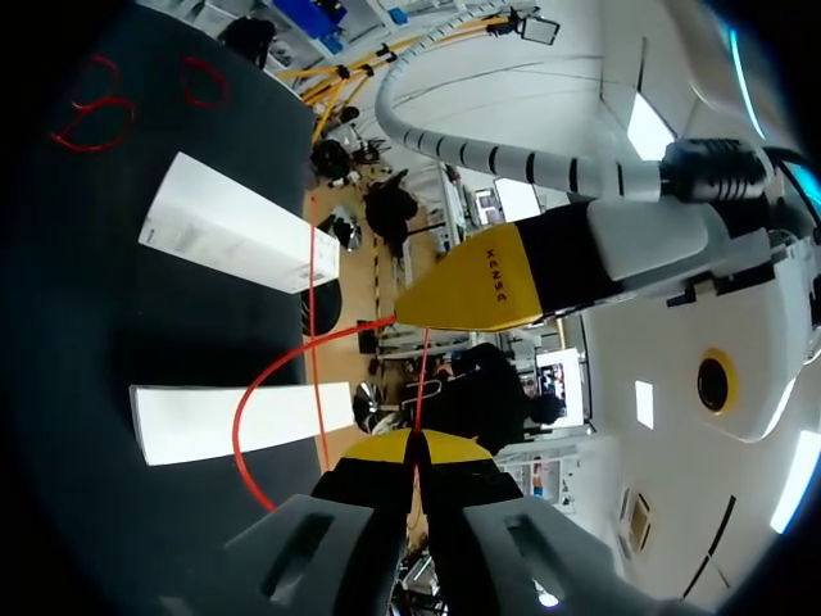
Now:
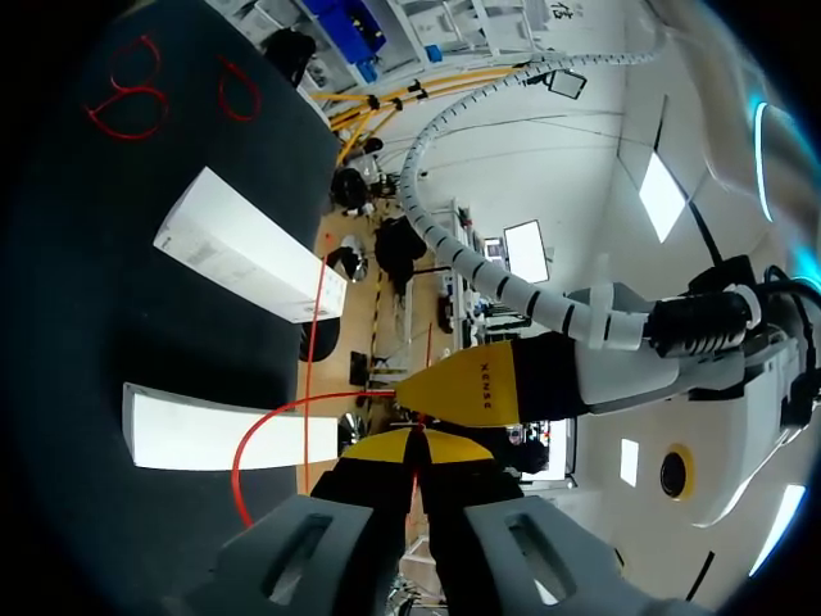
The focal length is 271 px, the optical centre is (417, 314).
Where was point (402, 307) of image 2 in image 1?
[401, 269]
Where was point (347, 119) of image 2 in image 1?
[318, 93]
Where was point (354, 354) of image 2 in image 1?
[361, 323]
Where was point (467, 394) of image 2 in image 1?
[478, 293]
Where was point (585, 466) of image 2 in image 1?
[602, 411]
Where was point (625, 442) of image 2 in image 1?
[638, 384]
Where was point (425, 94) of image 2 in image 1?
[394, 56]
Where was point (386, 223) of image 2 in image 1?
[374, 188]
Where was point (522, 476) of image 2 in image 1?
[541, 426]
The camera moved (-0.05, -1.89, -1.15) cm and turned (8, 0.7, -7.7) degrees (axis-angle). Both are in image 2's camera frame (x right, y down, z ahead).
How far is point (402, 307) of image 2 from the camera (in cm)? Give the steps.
Match in image 1: (401, 269)
Lens distortion: small
Without the rotation = (401, 269) rotated by (-8, -0.7, 7.7) degrees = (401, 305)
Disparity in y = 305 - 307 = -2 px, too small to triangulate
Estimated depth ≈ 272.5 cm
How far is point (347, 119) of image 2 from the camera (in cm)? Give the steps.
Match in image 1: (318, 93)
Lens distortion: too large to triangulate
Estimated depth ≈ 159.7 cm
